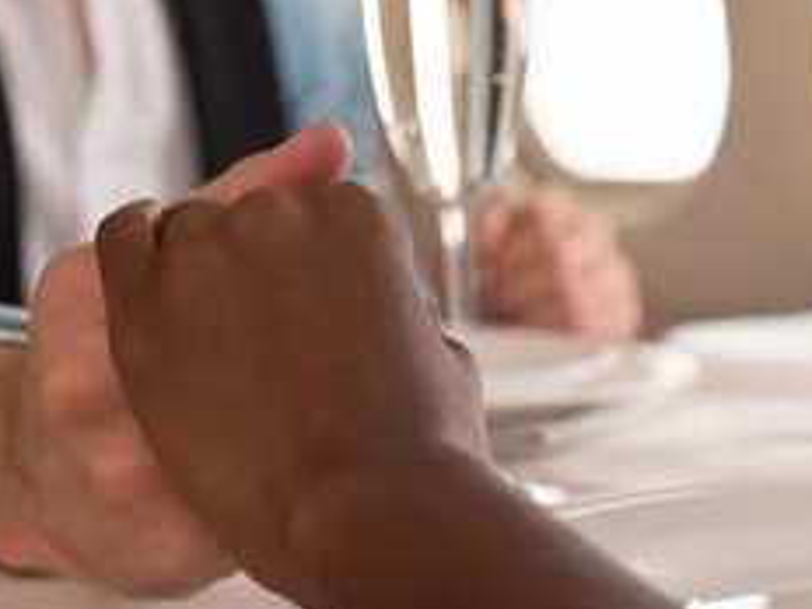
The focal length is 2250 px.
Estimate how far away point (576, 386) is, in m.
1.040
